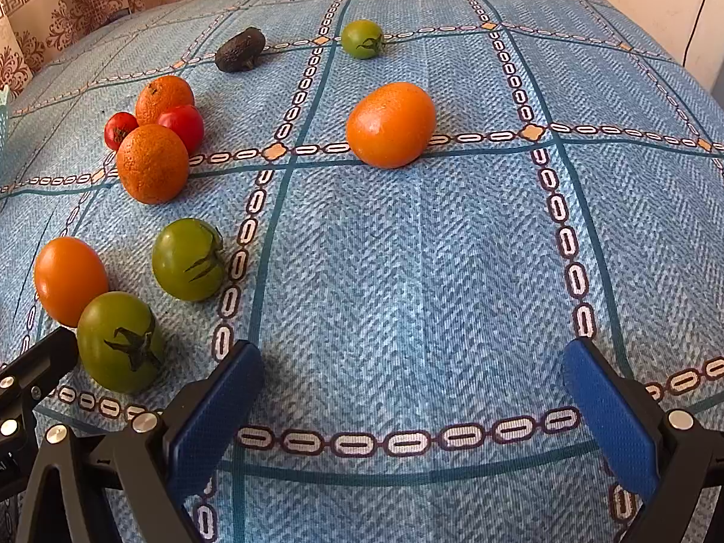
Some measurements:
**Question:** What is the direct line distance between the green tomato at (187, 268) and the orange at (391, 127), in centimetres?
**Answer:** About 9 cm.

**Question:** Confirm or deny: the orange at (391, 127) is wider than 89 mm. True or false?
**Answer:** False.

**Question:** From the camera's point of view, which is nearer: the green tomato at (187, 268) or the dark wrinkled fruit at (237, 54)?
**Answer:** The green tomato.

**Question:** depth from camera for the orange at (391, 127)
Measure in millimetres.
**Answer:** About 142 mm.

